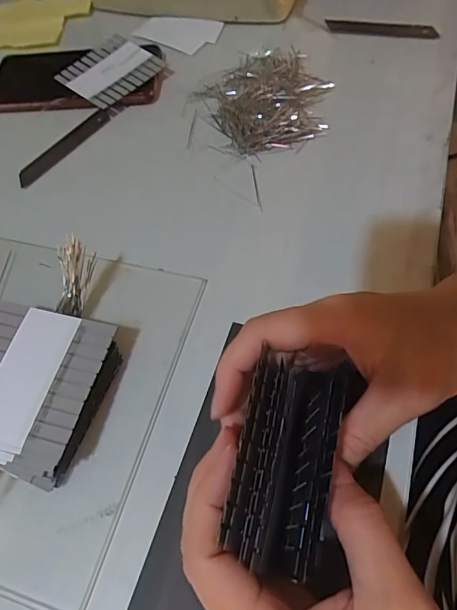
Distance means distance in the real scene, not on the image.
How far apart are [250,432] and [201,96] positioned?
327 millimetres

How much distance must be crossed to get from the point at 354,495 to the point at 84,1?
54.0 centimetres

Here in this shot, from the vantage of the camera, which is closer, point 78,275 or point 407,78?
point 78,275

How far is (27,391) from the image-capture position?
0.824 ft

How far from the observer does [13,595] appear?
0.227 metres

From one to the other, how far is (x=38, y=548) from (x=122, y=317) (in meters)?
0.140

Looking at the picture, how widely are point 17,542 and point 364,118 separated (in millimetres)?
385

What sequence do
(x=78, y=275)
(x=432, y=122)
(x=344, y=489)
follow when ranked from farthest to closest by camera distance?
(x=432, y=122) > (x=78, y=275) > (x=344, y=489)

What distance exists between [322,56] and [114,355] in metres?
0.328

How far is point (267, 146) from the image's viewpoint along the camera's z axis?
36.0 centimetres

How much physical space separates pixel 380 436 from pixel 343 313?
0.058 m

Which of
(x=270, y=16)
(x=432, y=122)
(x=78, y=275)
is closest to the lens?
(x=78, y=275)

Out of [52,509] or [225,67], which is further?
[225,67]

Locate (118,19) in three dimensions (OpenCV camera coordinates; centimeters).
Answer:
(-11.7, -30.2, 47.5)

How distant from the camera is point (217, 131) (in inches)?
14.89

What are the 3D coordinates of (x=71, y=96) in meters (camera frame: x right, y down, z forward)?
(-0.142, -0.189, 0.407)

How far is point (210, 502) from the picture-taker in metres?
0.174

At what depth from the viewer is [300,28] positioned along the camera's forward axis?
0.429 m

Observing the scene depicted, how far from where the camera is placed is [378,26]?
424 millimetres

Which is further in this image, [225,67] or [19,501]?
[225,67]

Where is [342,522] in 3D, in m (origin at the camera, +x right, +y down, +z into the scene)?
(0.044, 0.084, 0.173)

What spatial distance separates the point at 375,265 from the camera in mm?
305

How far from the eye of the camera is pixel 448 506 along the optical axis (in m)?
0.337
